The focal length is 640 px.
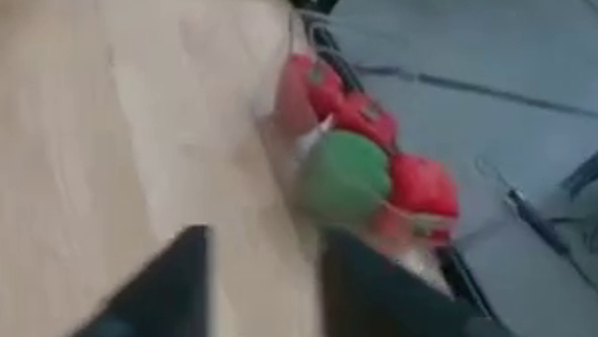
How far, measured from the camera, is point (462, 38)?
136.71 inches

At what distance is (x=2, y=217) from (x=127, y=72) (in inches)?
8.86

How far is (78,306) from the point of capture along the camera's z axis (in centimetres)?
42.9

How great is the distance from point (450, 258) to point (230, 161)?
232 millimetres

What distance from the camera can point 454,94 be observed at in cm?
305.4

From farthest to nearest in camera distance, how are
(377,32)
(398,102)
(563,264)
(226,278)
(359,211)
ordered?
(377,32) > (398,102) > (563,264) > (359,211) > (226,278)

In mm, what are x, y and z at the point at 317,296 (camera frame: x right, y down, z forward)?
(14, 108, 556)

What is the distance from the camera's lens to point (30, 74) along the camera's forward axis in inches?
21.51

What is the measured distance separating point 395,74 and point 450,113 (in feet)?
0.979

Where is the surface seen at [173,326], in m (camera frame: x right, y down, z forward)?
(-0.014, 0.017, 0.068)

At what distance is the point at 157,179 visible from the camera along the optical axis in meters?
0.546

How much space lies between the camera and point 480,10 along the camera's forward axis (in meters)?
3.901

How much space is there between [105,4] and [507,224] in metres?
2.129

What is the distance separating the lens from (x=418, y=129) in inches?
104.96

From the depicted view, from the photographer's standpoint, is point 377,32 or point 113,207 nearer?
point 113,207

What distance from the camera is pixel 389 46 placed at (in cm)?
299.9

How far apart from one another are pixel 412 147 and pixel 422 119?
0.236 m

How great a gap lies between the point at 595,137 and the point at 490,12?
96.7 cm

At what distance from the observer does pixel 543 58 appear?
386.1 centimetres

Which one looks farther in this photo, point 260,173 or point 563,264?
point 563,264

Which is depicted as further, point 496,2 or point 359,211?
point 496,2

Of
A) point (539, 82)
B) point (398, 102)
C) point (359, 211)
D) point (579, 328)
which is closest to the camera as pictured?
point (359, 211)

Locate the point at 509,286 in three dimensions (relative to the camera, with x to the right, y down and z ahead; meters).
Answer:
(0.691, 0.390, 2.269)
